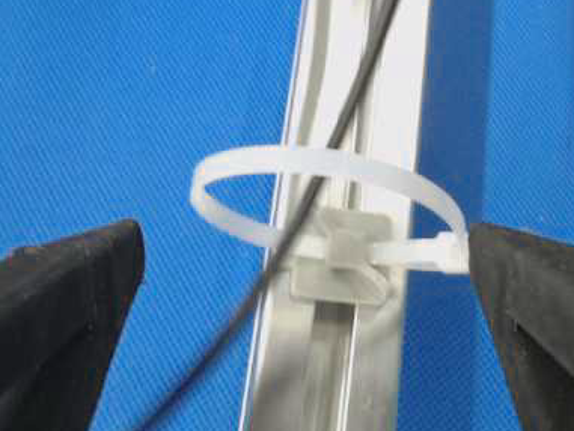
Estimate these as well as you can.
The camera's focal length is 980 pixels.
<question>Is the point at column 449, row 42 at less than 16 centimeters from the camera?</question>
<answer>no</answer>
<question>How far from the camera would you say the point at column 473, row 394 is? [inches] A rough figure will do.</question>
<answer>~9 inches</answer>
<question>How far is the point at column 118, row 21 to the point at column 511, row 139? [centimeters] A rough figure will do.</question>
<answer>~11 centimeters</answer>
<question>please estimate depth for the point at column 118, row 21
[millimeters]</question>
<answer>~252 millimeters</answer>
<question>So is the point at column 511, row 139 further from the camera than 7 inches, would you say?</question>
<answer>yes</answer>
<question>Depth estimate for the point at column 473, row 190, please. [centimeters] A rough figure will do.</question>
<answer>~24 centimeters</answer>
